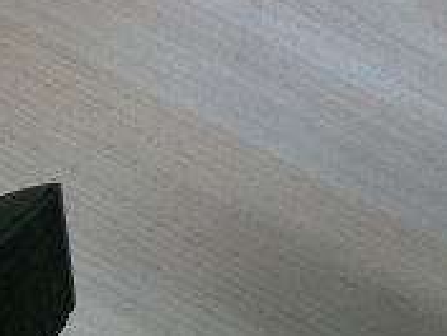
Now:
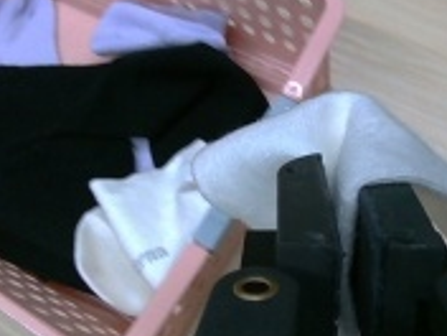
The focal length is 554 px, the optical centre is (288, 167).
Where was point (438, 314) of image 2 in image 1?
on the gripper
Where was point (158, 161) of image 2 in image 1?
out of view
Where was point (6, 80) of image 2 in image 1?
out of view
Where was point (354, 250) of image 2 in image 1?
on the gripper
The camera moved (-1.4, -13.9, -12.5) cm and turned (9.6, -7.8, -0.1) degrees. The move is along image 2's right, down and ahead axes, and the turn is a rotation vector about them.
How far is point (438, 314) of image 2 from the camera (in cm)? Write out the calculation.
In image 1: it moves with the camera, so can't triangulate
Depth ≈ 7.0 cm
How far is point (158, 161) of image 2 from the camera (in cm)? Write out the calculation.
In image 1: out of view, so can't triangulate
Depth ≈ 33.0 cm
